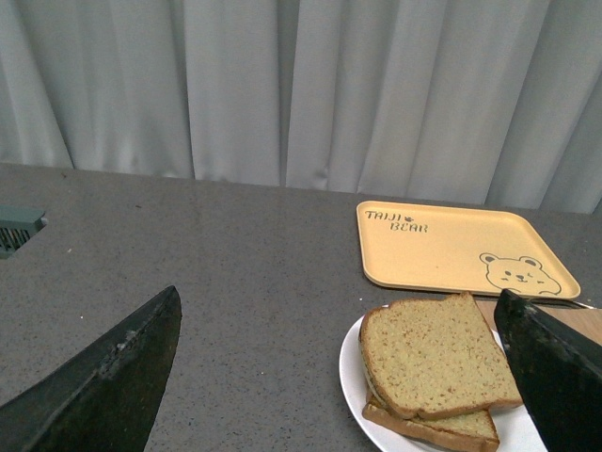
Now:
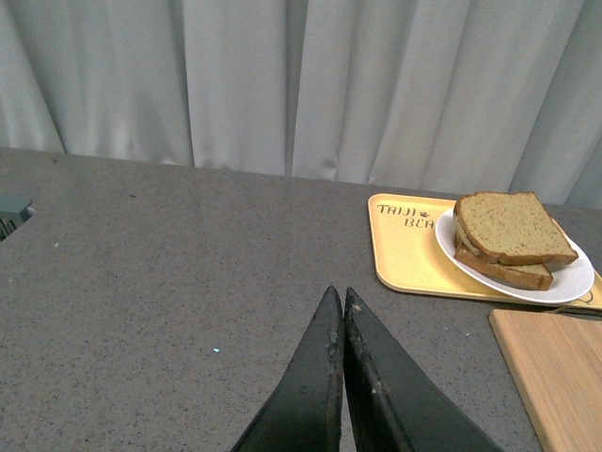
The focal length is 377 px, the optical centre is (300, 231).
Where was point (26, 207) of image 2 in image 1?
[40, 218]
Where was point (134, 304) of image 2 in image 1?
[143, 301]
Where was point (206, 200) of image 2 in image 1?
[206, 209]
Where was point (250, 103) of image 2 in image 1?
[246, 119]
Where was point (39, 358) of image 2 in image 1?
[59, 348]
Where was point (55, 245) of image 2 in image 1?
[69, 251]
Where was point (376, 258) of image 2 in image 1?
[364, 258]
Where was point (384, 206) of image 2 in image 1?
[371, 212]
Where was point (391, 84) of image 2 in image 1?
[375, 100]
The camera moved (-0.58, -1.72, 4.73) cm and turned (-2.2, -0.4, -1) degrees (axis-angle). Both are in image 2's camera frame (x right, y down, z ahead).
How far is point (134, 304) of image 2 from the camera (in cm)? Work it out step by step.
In image 1: (143, 301)
Lens distortion: small
With the camera's turn undone = (143, 301) rotated by (2.2, 0.4, 1) degrees = (146, 283)
Parallax in y = 283 - 304 = -21 px
Pixels from centre = 283 - 231 = 52 px
Depth = (focal length * move down - pixels from centre * move ahead) / parallax = (377 * (-1.72) - 52 * 4.73) / (-21) = (-648.44 - 245.96) / (-21) = -894.4 / (-21) = 42.6 cm
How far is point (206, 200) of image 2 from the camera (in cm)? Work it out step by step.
In image 1: (206, 209)
Lens distortion: small
With the camera's turn undone = (206, 209) rotated by (2.2, 0.4, 1) degrees = (209, 193)
Parallax in y = 193 - 200 = -7 px, too small to triangulate
Depth ~ 62.7 cm
